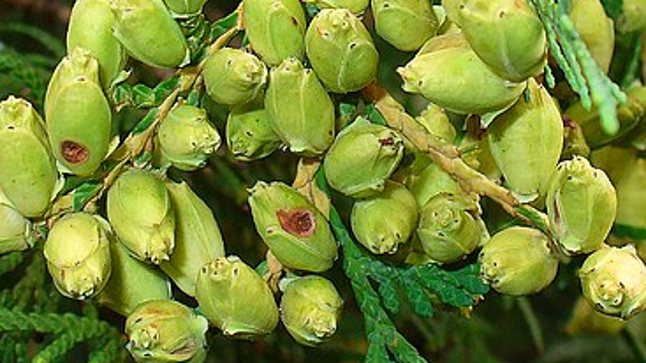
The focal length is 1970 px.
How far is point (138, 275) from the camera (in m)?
0.179
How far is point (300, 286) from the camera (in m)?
0.177
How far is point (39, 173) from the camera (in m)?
0.174
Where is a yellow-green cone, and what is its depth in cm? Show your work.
Pixel: (78, 115)
Edges: (74, 50), (81, 177)
Apparent size = sqrt((81 - 74)^2 + (177 - 50)^2) = 127 px
True size: about 1.1 cm
Distance = focal length * true size / apparent size = 1970 * 1.1 / 127 = 17.1 cm
